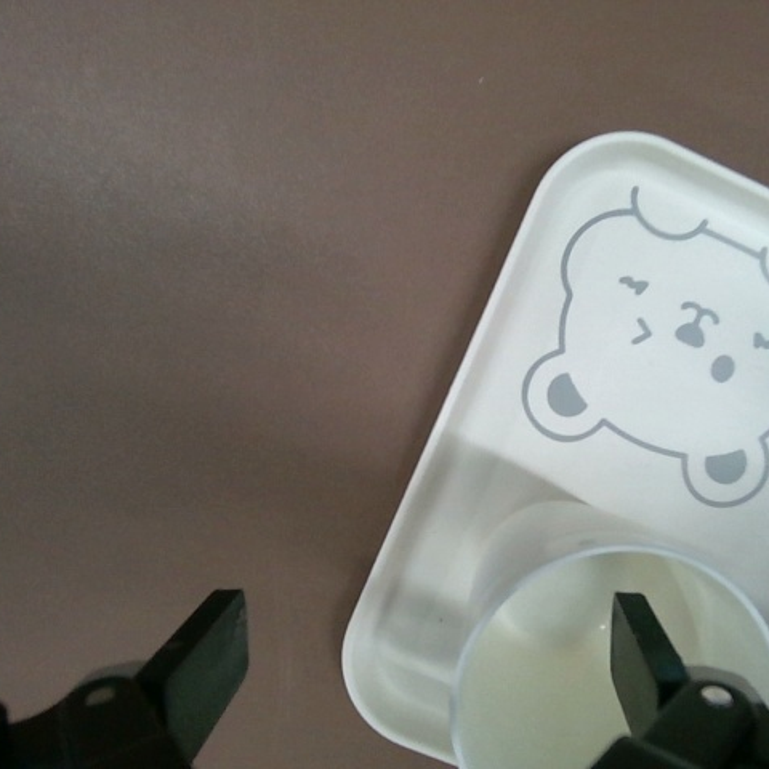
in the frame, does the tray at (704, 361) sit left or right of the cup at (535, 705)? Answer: Right
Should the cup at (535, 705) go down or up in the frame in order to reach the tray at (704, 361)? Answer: Up
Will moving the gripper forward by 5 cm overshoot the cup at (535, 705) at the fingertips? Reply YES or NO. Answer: YES
